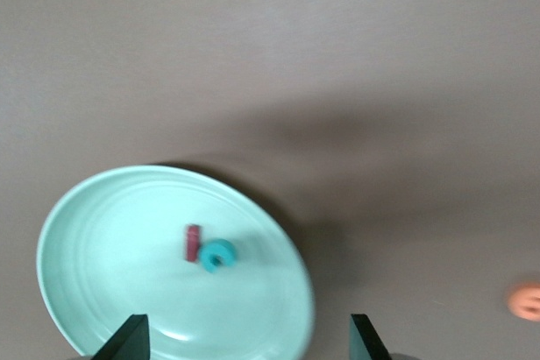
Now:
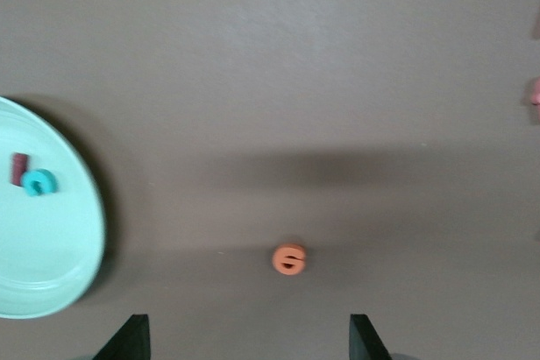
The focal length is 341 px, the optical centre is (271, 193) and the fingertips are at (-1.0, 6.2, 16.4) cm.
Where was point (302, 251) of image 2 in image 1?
out of view
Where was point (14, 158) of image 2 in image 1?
[187, 232]
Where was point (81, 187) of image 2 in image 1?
[265, 251]
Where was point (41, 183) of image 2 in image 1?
[221, 255]
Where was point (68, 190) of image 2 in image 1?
[250, 257]
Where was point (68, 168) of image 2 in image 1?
[247, 232]
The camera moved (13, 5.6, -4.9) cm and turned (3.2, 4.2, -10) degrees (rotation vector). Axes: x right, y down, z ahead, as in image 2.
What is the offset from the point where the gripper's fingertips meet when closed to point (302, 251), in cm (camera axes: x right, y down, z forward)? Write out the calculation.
In image 1: out of view, so can't triangulate
Estimated depth ≈ 27.8 cm
Right of the camera = (x - centre x) × depth / focal length = (302 - 271) × 27.8 / 341 = 2.5 cm
Down from the camera = (y - centre y) × depth / focal length = (251 - 193) × 27.8 / 341 = 4.7 cm
Offset = (right, down, depth) - fingertips = (2.5, 4.7, 27.8) - (-1.0, 6.2, 16.4) = (3.5, -1.5, 11.4) cm
If I closed now, would that point be between the fingertips? no
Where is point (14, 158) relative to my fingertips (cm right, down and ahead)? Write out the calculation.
In image 1: (187, 232)
Lens distortion: small
Corrected for the turn = (187, 232) rotated by (-3.2, -4.2, 10) degrees = (152, 235)
Disparity in x = 152 - 14 = 138 px
Pixels from centre = 152 - 271 = -119 px
Depth = (focal length × move right - pixels from centre × move ahead) / disparity = (341 × 13 - (-119) × (-4.9)) / 138 = (4433 - 583.1) / 138 = 3849.9 / 138 = 27.9 cm
Right of the camera ≈ -21.3 cm
Down from the camera ≈ -2.8 cm
Offset = (right, down, depth) - fingertips = (-21.3, -2.8, 27.9) - (-1.0, 6.2, 16.4) = (-20.3, -9.0, 11.5) cm
If I closed now, would that point be between the fingertips? no
